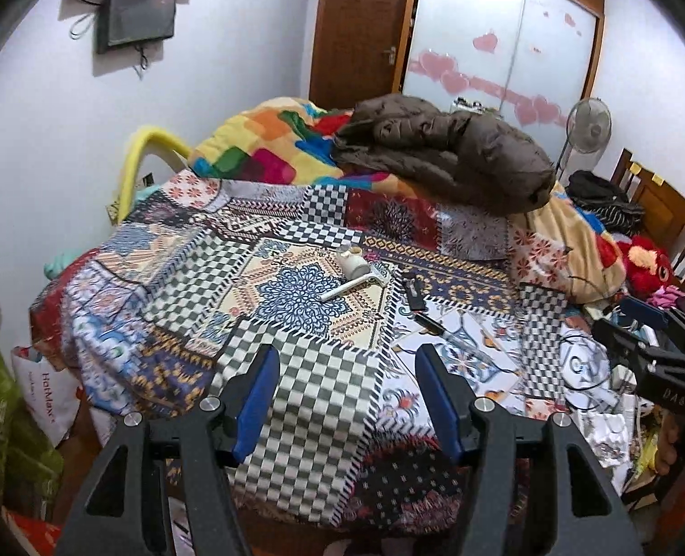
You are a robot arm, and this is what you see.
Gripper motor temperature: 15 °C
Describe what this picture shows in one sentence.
Two black gripper jaws with blue pads reach over a patterned patchwork cloth with a few small items on it, in a cluttered room with a dark puffy jacket, a colorful blanket and a wardrobe decorated with pink hearts.
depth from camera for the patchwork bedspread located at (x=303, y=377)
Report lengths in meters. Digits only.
0.299
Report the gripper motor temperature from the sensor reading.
15 °C
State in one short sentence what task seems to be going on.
A robot with two grippers seems to be getting ready to handle the small items lying on a cloth-covered surface.
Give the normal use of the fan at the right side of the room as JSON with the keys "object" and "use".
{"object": "fan", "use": "moving air to cool people or a room"}
